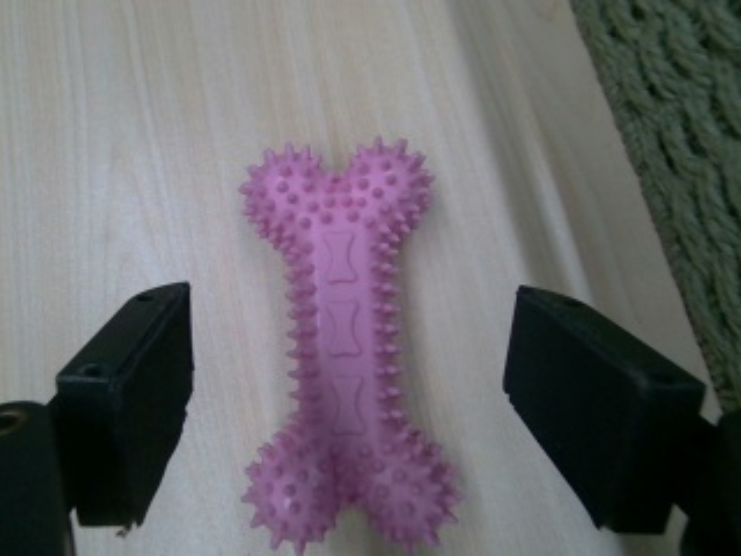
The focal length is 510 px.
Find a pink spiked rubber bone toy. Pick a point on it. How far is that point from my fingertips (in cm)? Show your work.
Where the fingertips would meet: pixel (340, 307), depth ≈ 11.2 cm
Pink spiked rubber bone toy: pixel (350, 457), depth ≈ 13.3 cm
Ahead = object depth − fingertip depth = 13.3 − 11.2 = 2.1 cm
Right of the fingertips ≈ 0.5 cm
Down from the fingertips ≈ 4.1 cm
Straight-line distance = √(ahead² + right² + down²) = √(2.1² + 0.5² + 4.1²) = 4.6 cm
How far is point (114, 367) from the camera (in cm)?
7.0
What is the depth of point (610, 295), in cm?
16.2
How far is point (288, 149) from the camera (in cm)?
15.6
